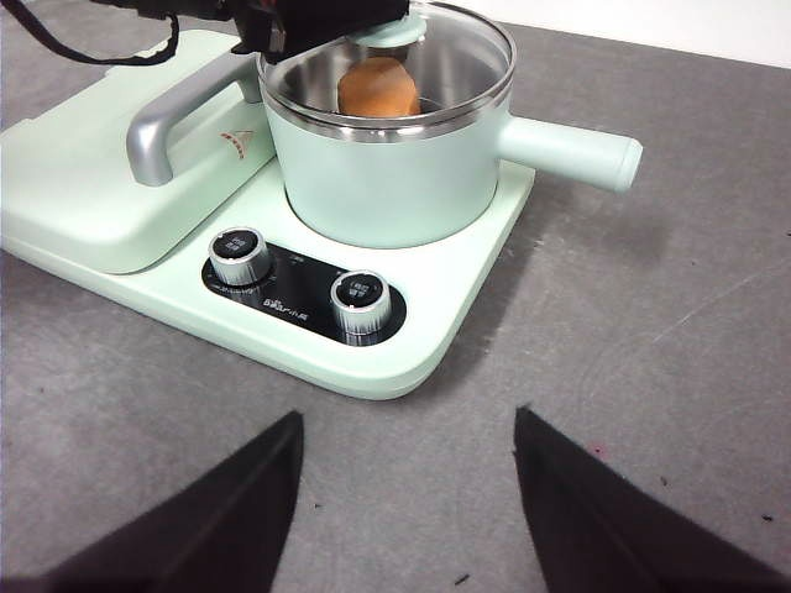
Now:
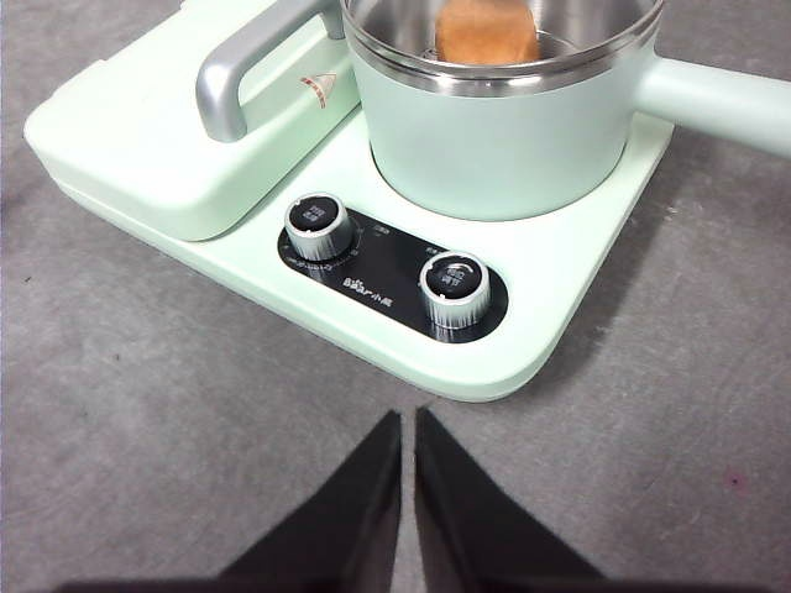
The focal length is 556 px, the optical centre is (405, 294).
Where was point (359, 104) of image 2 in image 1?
[274, 155]
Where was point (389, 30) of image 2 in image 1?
[300, 93]
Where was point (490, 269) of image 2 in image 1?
[390, 286]
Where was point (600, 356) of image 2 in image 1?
[487, 360]
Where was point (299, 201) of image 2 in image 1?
[222, 235]
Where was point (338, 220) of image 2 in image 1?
[257, 249]
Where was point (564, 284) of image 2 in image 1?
[451, 296]
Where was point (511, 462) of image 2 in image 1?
[416, 452]
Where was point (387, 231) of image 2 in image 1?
[301, 259]
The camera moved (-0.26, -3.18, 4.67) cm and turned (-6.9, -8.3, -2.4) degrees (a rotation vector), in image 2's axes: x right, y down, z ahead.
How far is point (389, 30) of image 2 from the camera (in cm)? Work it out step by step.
In image 1: (300, 93)
Lens distortion: small
With the camera's turn undone = (300, 93) rotated by (6.9, 8.3, 2.4) degrees = (389, 15)
Disparity in y = 15 - 30 = -15 px
Pixels from centre = 15 - 294 = -279 px
Depth = (focal length * move down - pixels from centre * move ahead) / disparity = (556 * (-3.18) - (-279) * 4.67) / (-15) = (-1768.08 - (-1302.93)) / (-15) = -465.15 / (-15) = 31.0 cm
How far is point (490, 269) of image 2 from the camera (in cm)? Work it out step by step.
In image 1: (390, 286)
Lens distortion: small
With the camera's turn undone = (390, 286) rotated by (6.9, 8.3, 2.4) degrees = (473, 219)
Disparity in y = 219 - 269 = -50 px
Pixels from centre = 219 - 294 = -75 px
Depth = (focal length * move down - pixels from centre * move ahead) / disparity = (556 * (-3.18) - (-75) * 4.67) / (-50) = (-1768.08 - (-350.25)) / (-50) = -1417.83 / (-50) = 28.4 cm
